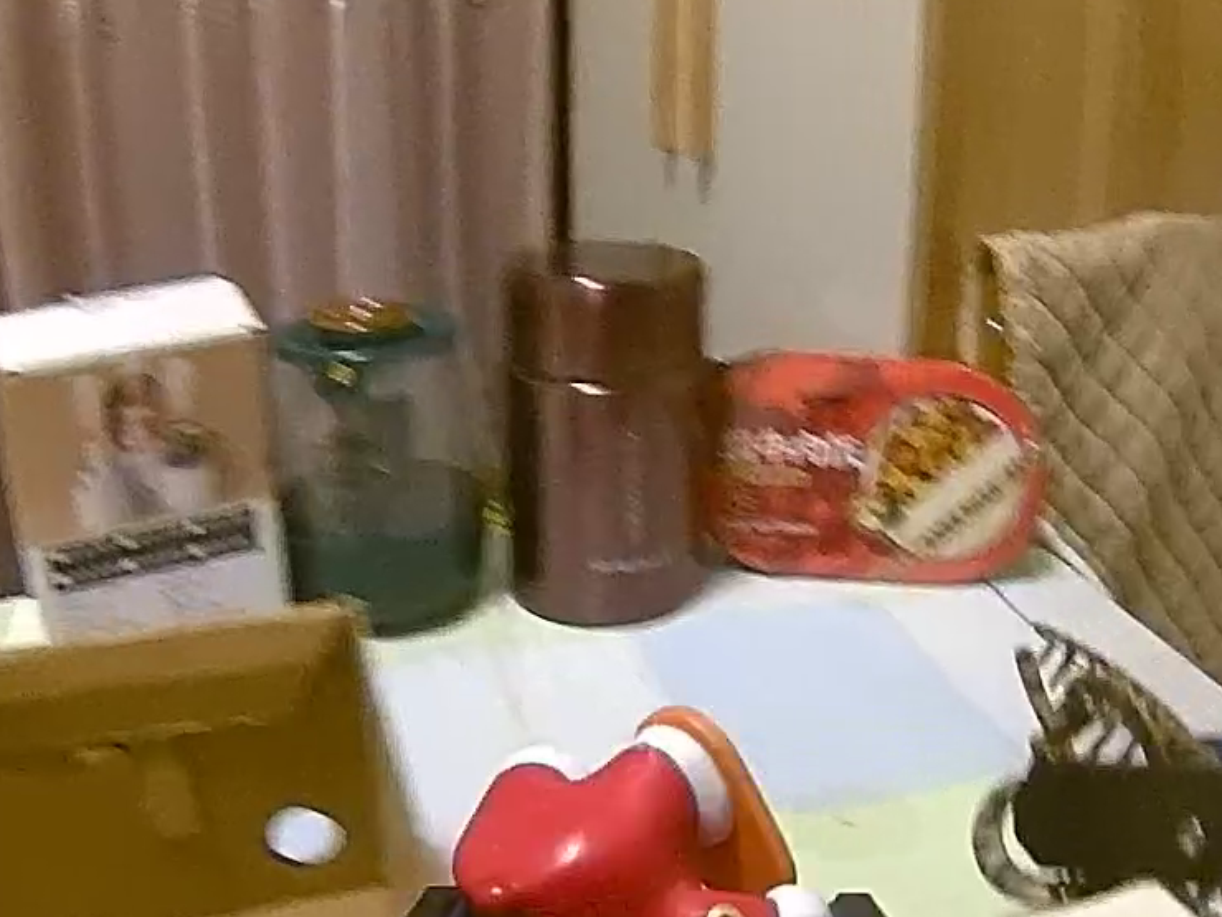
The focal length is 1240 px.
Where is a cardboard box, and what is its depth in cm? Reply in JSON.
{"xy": [131, 415], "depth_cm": 54.1}
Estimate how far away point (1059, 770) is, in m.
0.196
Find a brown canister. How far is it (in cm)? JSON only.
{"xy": [608, 318], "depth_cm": 61.3}
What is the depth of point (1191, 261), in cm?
81.2
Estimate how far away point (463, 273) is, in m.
1.565
